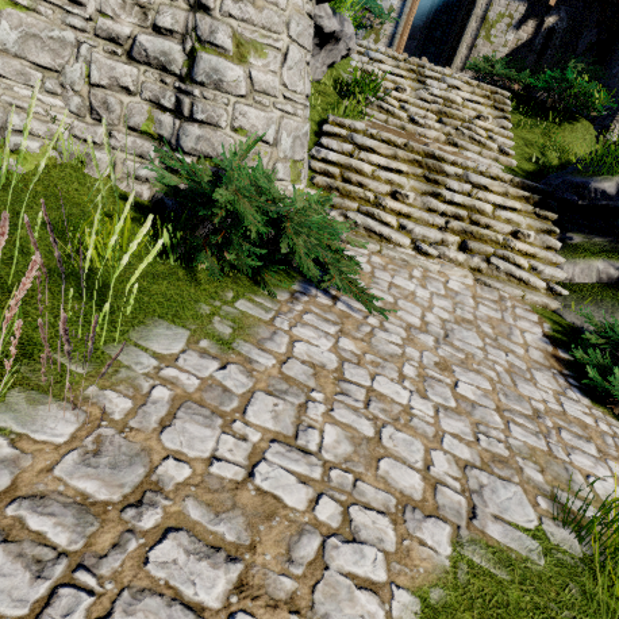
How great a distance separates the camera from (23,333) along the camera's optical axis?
9.02 feet

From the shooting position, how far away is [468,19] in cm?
1392

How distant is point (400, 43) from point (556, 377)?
13.4 metres

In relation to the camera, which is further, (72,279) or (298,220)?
(298,220)

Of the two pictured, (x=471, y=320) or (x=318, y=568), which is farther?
(x=471, y=320)

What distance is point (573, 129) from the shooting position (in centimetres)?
1156

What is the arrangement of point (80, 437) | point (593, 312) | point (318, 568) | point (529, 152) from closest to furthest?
point (318, 568), point (80, 437), point (593, 312), point (529, 152)

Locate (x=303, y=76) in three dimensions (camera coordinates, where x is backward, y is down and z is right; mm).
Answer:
(-5419, -2919, -75)

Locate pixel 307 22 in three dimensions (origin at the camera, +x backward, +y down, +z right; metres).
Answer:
(-5.26, -3.49, -0.02)

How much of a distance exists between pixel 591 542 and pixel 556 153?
33.8ft

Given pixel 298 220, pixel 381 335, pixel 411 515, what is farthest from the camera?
pixel 381 335

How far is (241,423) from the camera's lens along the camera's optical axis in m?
2.74

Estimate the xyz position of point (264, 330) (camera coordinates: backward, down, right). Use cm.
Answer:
(-385, 19, -40)

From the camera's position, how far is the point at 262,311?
4.15 metres

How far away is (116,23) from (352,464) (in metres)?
5.38

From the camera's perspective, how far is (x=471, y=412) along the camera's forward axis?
13.0 ft

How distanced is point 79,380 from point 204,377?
77 cm

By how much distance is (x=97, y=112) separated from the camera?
5.16 m

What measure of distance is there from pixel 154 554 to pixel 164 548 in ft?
0.16

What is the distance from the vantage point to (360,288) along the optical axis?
5.23m

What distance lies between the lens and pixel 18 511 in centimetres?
182

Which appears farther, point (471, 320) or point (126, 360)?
point (471, 320)

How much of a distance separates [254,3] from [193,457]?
481cm
